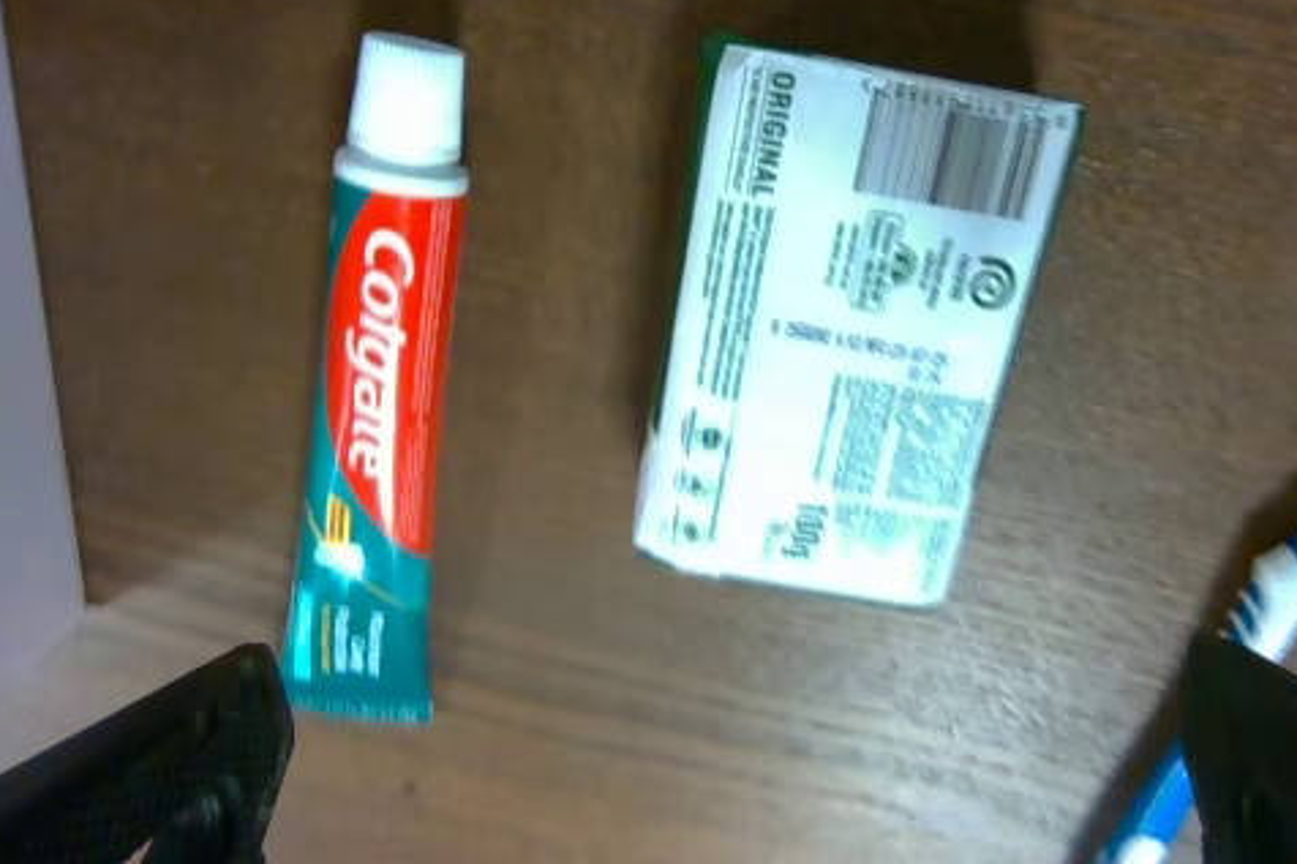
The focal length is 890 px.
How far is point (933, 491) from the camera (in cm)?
14.3
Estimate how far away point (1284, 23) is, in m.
0.143
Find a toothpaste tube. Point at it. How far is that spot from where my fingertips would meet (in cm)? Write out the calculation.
Where the fingertips would meet: pixel (709, 695), depth ≈ 9.5 cm
Toothpaste tube: pixel (358, 603), depth ≈ 17.6 cm
Forward = object depth - fingertip depth = 17.6 - 9.5 = 8.1 cm
Right of the fingertips ≈ -7.0 cm
Down from the fingertips ≈ 1.2 cm
Straight-line distance = √(forward² + right² + down²) = √(8.1² + (-7.0)² + 1.2²) = 10.8 cm
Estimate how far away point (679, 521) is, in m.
0.149
